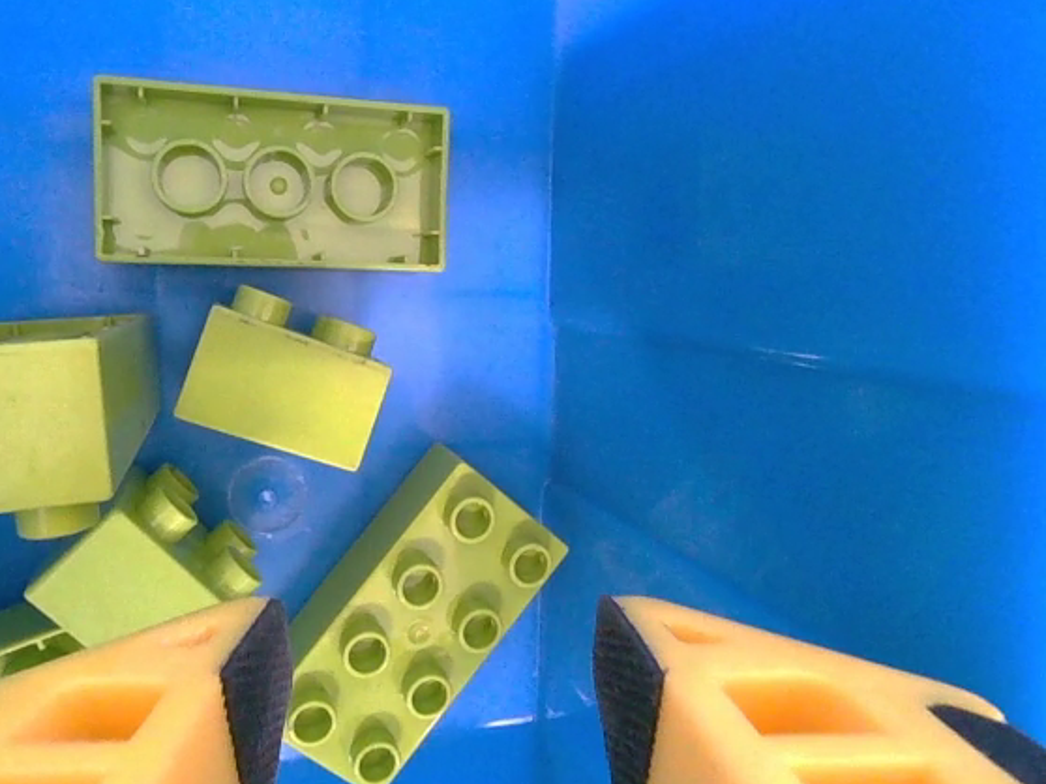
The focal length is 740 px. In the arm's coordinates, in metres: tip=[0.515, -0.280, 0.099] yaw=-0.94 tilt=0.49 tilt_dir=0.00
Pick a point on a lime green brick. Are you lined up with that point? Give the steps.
Lime green brick: at (432, 588)
Spot straight below the gripper: (344, 505)
Offset right in the picture ≈ 0.013 m
Offset up in the picture ≈ -0.013 m
Picture right, in the arm's axes = (cos(yaw), sin(yaw)) = (cos(-0.94), sin(-0.94)) = (0.590, -0.808)
Picture up, in the arm's axes = (-sin(yaw), cos(yaw)) = (0.808, 0.590)
Move = offset right × picture right + offset up × picture up = 0.013 × (0.590, -0.808) + (-0.013) × (0.808, 0.590) = (-0.003, -0.018) m
Goal = tip + move = (0.515, -0.280) + (-0.003, -0.018) = (0.512, -0.298) m
Distance to move = √((-0.003)² + (-0.018)²) = 0.018 m
Lined up (within 0.02 m)? 0.018 < 0.02, so yes
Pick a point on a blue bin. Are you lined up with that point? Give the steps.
Blue bin: at (732, 325)
Spot straight below the gripper: (344, 505)
Offset right in the picture ≈ 0.048 m
Offset up in the picture ≈ 0.038 m
Picture right, in the arm's axes = (cos(yaw), sin(yaw)) = (cos(-0.94), sin(-0.94)) = (0.590, -0.808)
Picture up, in the arm's axes = (-sin(yaw), cos(yaw)) = (0.808, 0.590)
Move = offset right × picture right + offset up × picture up = 0.048 × (0.590, -0.808) + 0.038 × (0.808, 0.590) = (0.059, -0.016) m
Goal = tip + move = (0.515, -0.280) + (0.059, -0.016) = (0.574, -0.296) m
Distance to move = √(0.059² + (-0.016)²) = 0.061 m
Lined up (within 0.02 m)? 0.061 ≥ 0.02, so no
